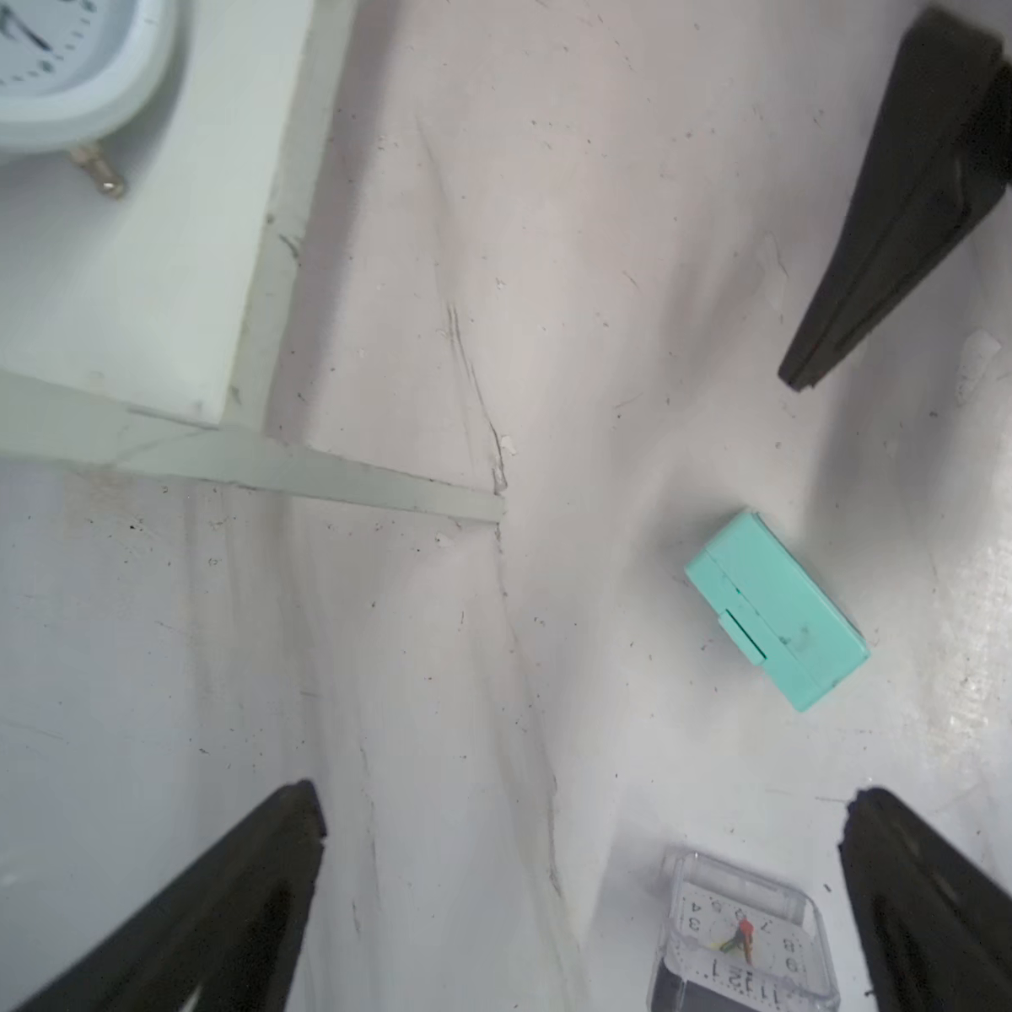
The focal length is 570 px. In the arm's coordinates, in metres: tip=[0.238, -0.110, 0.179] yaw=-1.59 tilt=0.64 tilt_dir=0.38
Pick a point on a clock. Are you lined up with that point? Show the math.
Clock: at (740, 939)
Where the gripper would land if it went straight down: (693, 662)
Offset right in the image ≈ 0.019 m
Offset up in the image ≈ -0.089 m
Image right, in the arm's axes = (cos(yaw), sin(yaw)) = (cos(-1.59), sin(-1.59)) = (-0.019, -1.000)
Image up, in the arm's axes = (-sin(yaw), cos(yaw)) = (1.000, -0.019)
Move = offset right × image right + offset up × image up = 0.019 × (-0.019, -1.000) + (-0.089) × (1.000, -0.019) = (-0.089, -0.017) m
New position = tip + move = (0.238, -0.110) + (-0.089, -0.017) = (0.149, -0.127) m
Distance to move = √((-0.089)² + (-0.017)²) = 0.091 m
Lined up (within 0.02 m)? 0.091 ≥ 0.02, so no
